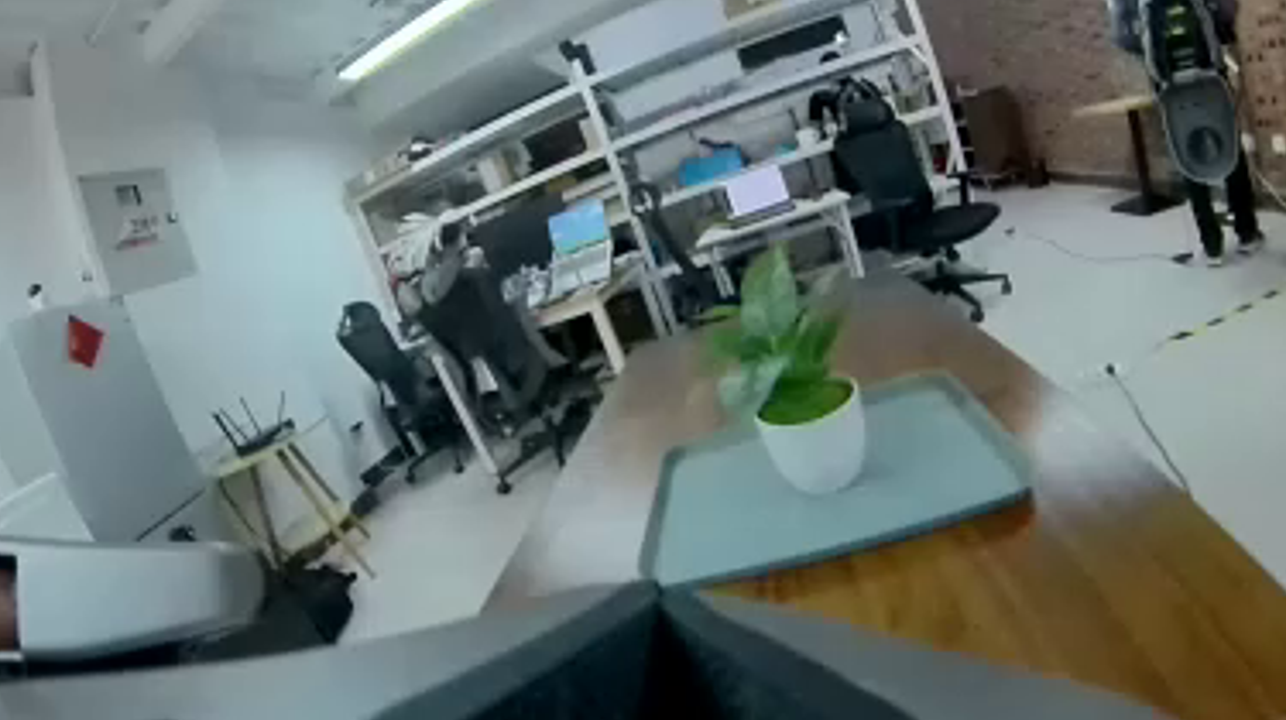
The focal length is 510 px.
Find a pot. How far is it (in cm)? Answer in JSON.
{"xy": [821, 454], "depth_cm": 42.6}
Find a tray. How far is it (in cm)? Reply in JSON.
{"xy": [944, 464], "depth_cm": 42.5}
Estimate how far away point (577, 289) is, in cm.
247.8
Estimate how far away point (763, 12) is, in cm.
266.9
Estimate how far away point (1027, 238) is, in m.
3.056
